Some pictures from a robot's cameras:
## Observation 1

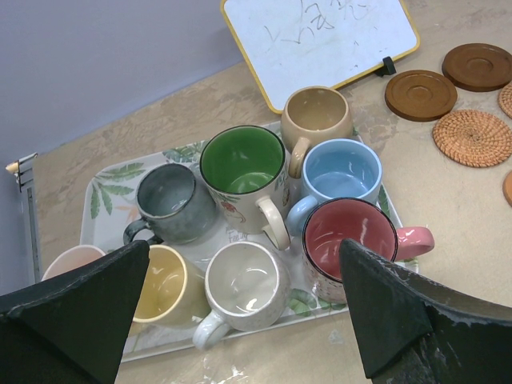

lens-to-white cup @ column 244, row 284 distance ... 398 mm
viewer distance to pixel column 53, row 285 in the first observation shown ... 89 mm
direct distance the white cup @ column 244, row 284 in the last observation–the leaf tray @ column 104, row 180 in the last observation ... 310 mm
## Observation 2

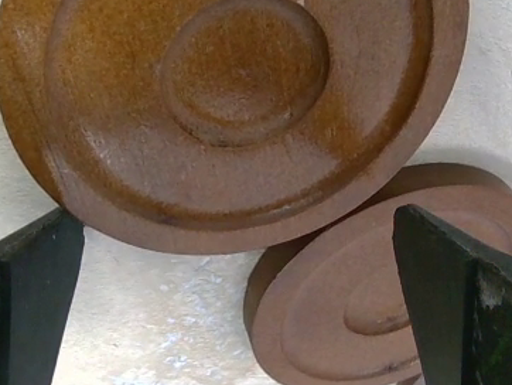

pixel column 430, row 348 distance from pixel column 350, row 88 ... 63 mm
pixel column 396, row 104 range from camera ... 143 mm
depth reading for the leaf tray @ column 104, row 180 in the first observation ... 527 mm
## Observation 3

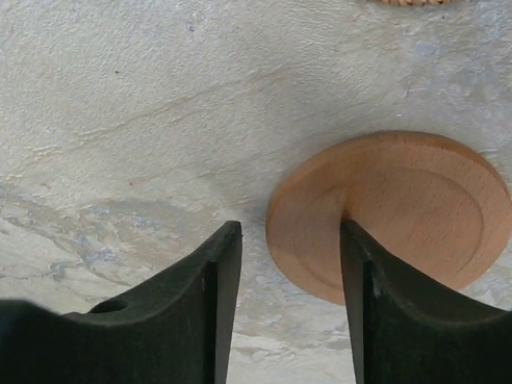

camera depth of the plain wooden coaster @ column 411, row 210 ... 141 mm
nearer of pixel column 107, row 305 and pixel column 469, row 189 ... Pixel column 107, row 305
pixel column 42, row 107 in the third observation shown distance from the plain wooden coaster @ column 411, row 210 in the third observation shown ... 129 mm
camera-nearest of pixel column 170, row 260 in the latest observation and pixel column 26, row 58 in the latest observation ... Pixel column 26, row 58 in the latest observation
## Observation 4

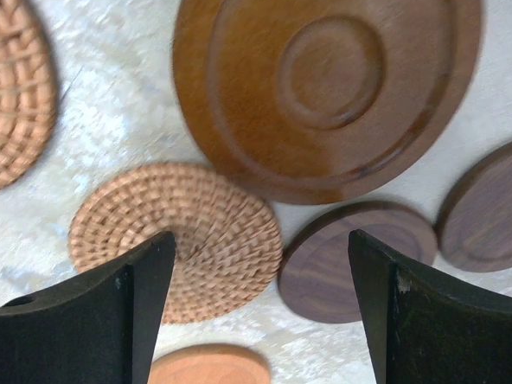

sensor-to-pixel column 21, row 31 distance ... 103 mm
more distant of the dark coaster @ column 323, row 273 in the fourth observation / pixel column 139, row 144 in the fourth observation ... The dark coaster @ column 323, row 273 in the fourth observation
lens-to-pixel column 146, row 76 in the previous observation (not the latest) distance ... 125 mm
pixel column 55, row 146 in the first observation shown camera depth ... 618 mm
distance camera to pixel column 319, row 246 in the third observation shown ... 158 mm
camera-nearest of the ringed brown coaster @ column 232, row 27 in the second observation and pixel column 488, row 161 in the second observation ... The ringed brown coaster @ column 232, row 27 in the second observation
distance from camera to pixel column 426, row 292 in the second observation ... 126 mm
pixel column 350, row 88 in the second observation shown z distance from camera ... 138 mm
